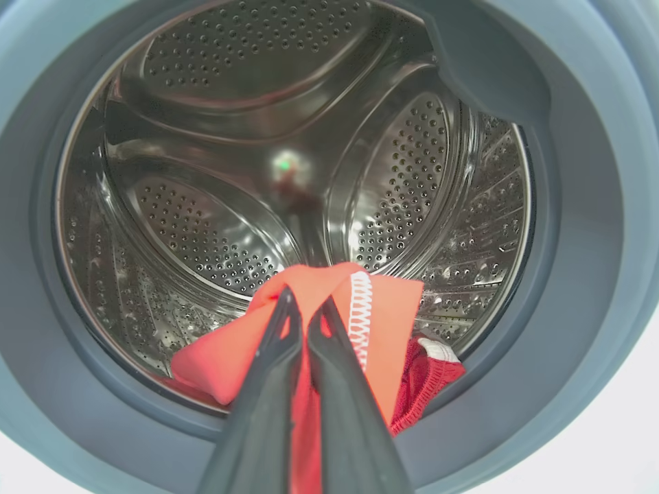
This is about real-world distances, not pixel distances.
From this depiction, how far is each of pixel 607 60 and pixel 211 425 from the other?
0.314 metres

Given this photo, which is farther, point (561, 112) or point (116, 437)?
point (116, 437)

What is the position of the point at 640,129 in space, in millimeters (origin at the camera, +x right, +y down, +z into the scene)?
(100, -38, 108)

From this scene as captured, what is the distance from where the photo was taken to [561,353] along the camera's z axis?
0.610 ft

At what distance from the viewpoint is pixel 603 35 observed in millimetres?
93

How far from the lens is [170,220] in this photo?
0.416 metres

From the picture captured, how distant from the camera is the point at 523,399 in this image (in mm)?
208

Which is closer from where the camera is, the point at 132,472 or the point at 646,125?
the point at 646,125

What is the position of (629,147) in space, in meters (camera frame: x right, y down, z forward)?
(0.099, -0.033, 0.111)

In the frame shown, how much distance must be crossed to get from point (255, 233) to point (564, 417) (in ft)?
1.244

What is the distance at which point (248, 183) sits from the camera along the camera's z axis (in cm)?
43.6

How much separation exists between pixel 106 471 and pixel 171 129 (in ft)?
1.128

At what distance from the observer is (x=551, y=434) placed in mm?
191

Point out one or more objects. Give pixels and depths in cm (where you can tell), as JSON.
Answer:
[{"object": "steel drum", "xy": [222, 172], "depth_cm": 42.4}, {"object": "red garment", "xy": [386, 308]}]

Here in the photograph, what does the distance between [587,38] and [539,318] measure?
0.154 m

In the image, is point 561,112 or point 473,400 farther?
point 473,400

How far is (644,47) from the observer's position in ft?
0.317

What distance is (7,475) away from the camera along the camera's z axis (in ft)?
0.522
